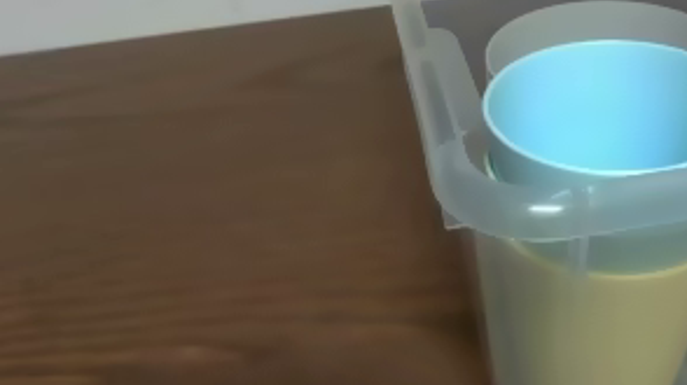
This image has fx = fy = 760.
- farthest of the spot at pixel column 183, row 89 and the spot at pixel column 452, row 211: spot at pixel column 183, row 89
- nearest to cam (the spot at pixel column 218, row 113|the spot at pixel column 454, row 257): spot at pixel column 454, row 257
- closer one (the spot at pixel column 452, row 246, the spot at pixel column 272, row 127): spot at pixel column 452, row 246
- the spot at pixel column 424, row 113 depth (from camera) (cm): 21.4
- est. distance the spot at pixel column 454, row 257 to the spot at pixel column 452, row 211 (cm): 18.2
